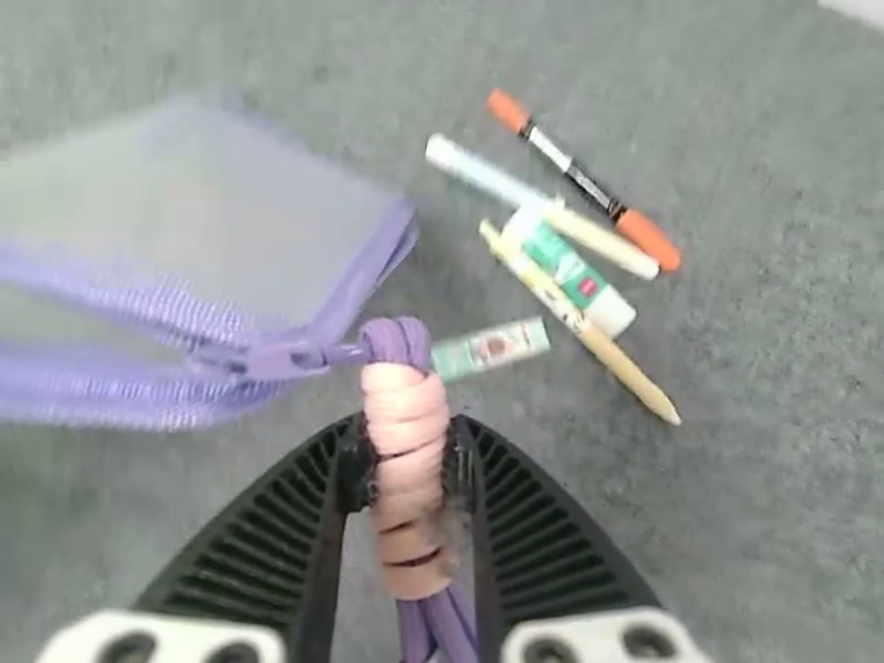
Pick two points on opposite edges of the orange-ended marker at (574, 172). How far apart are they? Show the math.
Physical span ≈ 13.7 cm
Opposite edges: (489, 97), (678, 264)
Span in pixels = √((678 − 489)² + (264 − 97)²) = 252 px
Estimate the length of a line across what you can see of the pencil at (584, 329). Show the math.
Physical span ≈ 14.4 cm
Opposite edges: (480, 223), (678, 424)
Span in pixels = √((678 − 480)² + (424 − 223)²) = 282 px
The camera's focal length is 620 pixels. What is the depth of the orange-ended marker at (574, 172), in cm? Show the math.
Depth = focal length × physical span / span in pixels = 620 × 13.7 / 252 = 33.7 cm
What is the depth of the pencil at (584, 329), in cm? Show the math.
Depth = focal length × physical span / span in pixels = 620 × 14.4 / 282 = 31.7 cm
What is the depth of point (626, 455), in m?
0.310
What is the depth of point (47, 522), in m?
0.269
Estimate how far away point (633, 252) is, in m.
0.332
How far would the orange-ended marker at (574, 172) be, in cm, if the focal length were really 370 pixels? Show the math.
Depth = focal length × physical span / span in pixels = 370 × 13.7 / 252 = 20.1 cm
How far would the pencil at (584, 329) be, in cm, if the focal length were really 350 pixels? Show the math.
Depth = focal length × physical span / span in pixels = 350 × 14.4 / 282 = 17.9 cm
